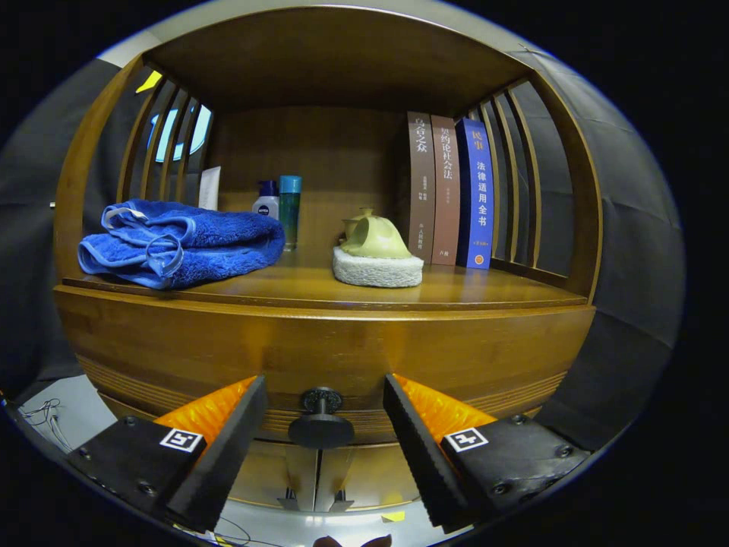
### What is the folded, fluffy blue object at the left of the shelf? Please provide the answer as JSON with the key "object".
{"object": "towel"}

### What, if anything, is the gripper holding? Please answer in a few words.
Nothing; the gripper is empty.

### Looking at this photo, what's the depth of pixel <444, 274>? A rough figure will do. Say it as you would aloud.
Twenty-six centimetres.

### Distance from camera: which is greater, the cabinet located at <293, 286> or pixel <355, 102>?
Pixel <355, 102>.

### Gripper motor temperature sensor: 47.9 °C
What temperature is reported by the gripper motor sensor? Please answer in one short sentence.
The gripper motor temperature is 47.9 °C.

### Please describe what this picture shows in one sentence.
A fisheye view shows an open two-fingered gripper in front of a wooden cabinet whose shelf holds a blue cloth, some toiletry containers, a greenish-yellow object on a white pad, and several upright books.

